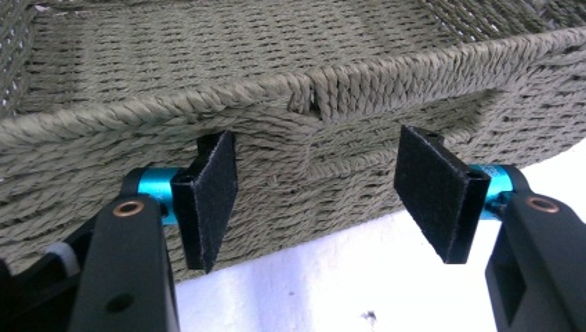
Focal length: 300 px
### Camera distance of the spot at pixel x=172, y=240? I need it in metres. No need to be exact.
It's 0.13 metres away.

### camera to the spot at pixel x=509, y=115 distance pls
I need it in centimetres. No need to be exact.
Somewhere near 17 centimetres.

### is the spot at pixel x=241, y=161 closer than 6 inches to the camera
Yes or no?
yes

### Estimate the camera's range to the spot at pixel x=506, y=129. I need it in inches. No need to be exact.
Approximately 7 inches.

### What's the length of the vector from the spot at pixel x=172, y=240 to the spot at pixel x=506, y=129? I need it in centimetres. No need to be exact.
Straight line: 19 centimetres.

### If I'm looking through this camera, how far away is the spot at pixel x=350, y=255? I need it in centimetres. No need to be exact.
The camera is 18 centimetres from the spot at pixel x=350, y=255.

